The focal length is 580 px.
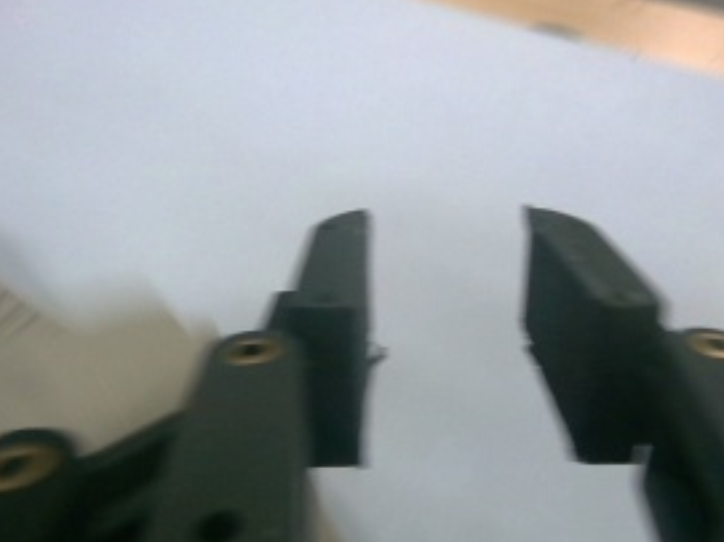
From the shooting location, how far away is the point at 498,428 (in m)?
0.182

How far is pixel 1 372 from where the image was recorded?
0.658ft

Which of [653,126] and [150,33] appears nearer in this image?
[653,126]

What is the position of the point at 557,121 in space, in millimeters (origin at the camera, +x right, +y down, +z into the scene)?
(93, -71, 268)

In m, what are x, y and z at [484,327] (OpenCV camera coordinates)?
(0.044, 0.020, 0.204)

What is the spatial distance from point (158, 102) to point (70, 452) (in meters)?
0.252

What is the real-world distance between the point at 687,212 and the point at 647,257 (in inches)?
1.30

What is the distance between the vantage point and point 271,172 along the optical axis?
25.5 centimetres

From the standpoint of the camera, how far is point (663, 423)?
0.225 feet

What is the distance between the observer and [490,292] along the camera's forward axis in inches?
8.41

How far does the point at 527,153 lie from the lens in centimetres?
25.6

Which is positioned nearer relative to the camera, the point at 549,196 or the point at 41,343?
the point at 41,343

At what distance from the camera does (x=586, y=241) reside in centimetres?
9.3

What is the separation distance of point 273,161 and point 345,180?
0.034 metres

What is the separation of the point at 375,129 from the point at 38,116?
6.20 inches

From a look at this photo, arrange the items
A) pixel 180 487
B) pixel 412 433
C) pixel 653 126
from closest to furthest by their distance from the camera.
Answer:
pixel 180 487
pixel 412 433
pixel 653 126

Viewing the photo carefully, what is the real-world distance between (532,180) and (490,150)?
25 mm

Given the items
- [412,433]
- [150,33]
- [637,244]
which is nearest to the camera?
[412,433]

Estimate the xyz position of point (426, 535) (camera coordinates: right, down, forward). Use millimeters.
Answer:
(19, 76, 165)

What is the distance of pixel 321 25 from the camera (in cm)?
32.1

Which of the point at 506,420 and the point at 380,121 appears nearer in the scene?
the point at 506,420

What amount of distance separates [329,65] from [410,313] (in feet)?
0.506

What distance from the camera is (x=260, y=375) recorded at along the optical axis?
70 millimetres
